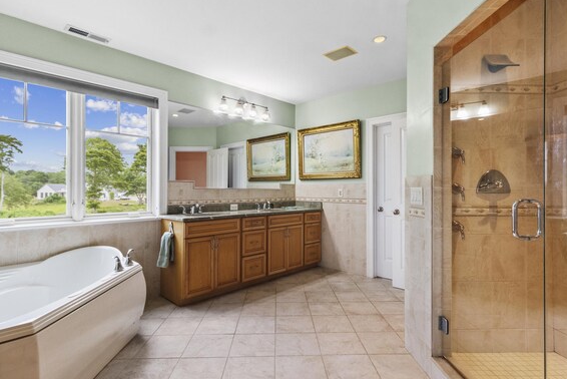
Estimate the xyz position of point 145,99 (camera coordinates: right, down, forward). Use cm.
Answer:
(-147, -96, 309)

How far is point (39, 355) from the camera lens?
1.33 meters

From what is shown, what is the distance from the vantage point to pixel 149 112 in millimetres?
3191

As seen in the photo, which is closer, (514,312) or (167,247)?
(514,312)

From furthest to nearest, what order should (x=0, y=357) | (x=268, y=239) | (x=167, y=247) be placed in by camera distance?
(x=268, y=239)
(x=167, y=247)
(x=0, y=357)

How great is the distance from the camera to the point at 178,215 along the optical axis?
3.20 metres

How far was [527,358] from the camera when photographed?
6.28 feet

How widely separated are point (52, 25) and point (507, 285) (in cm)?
414

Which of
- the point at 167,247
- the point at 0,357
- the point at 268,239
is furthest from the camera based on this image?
the point at 268,239

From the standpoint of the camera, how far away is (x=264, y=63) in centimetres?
316

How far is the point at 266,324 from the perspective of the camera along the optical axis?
8.13 feet

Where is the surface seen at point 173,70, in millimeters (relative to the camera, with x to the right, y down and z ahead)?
(-1242, -1343, 3269)

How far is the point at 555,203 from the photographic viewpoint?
1814 millimetres

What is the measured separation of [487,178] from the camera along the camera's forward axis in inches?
80.8

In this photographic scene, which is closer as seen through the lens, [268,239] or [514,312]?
[514,312]

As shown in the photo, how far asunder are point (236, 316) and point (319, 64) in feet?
8.98

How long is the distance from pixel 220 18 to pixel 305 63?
43.5 inches

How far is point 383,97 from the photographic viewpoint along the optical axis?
3680 mm

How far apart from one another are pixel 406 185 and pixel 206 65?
2482 mm

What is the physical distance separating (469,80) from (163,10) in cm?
233

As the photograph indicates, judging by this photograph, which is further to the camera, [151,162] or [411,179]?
[151,162]

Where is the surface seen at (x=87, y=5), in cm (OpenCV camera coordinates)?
(-148, -138, 219)

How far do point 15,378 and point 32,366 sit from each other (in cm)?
7
